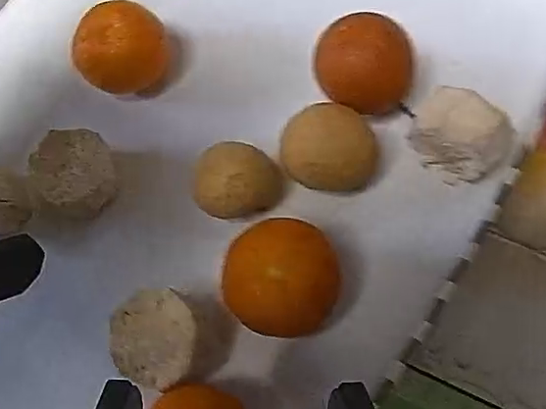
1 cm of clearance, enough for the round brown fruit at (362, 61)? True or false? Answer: false
